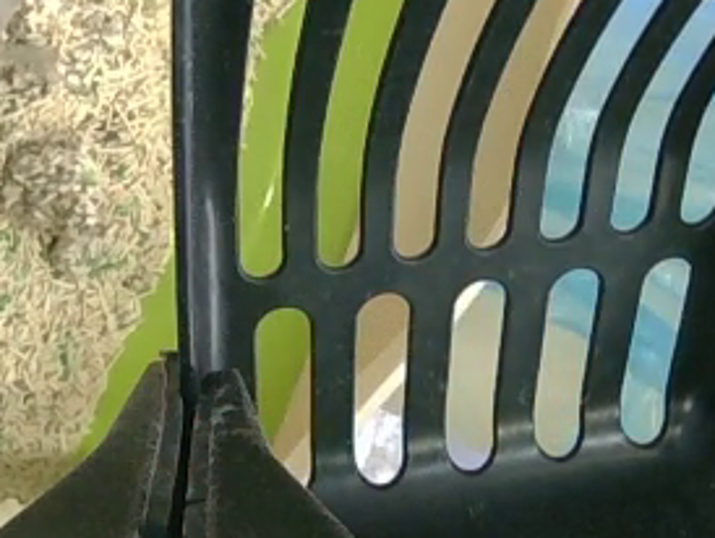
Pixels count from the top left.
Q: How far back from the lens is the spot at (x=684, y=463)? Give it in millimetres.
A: 185
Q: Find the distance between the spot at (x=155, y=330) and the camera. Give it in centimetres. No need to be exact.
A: 40
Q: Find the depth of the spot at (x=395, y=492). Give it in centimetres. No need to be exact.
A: 17
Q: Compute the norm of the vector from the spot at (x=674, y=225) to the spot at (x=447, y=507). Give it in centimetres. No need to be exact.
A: 6
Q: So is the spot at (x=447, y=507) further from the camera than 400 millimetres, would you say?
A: No.
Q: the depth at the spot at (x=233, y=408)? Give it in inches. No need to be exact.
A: 5
